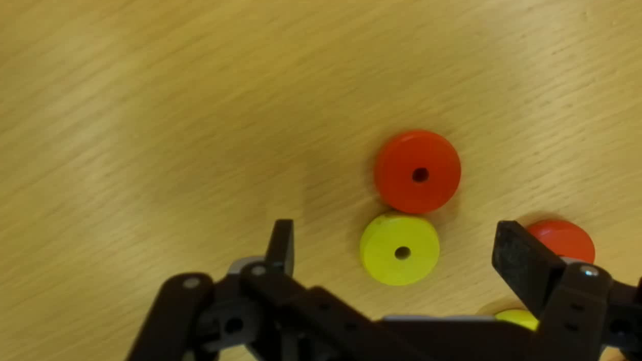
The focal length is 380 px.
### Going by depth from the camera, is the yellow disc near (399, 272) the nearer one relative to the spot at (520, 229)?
no

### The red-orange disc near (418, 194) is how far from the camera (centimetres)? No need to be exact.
Looks like 16cm.

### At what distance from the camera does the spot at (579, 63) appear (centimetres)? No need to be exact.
It's about 16cm away.

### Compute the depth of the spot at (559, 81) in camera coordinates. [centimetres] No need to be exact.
16cm or so.

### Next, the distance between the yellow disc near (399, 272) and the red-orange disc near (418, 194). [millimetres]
Somewhere around 40mm.

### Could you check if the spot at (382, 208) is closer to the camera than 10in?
yes

